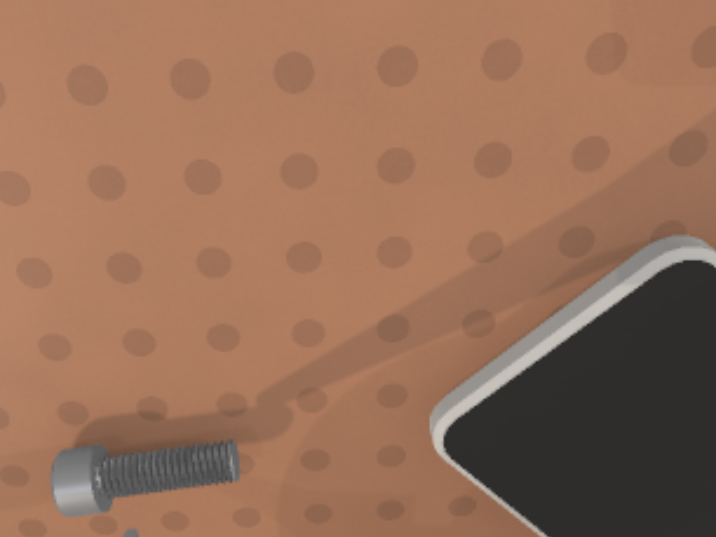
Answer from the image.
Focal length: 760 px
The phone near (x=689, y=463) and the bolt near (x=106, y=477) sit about 13.3 centimetres from each other.
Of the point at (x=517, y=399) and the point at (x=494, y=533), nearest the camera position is the point at (x=517, y=399).
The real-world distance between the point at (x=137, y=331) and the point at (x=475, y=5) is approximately 9.1 centimetres.
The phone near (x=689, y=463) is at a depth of 17.8 centimetres.
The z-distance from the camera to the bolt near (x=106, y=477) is 16.3 centimetres.
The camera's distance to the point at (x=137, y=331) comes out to 15.8 centimetres.
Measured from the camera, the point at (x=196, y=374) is 16.5 centimetres away.
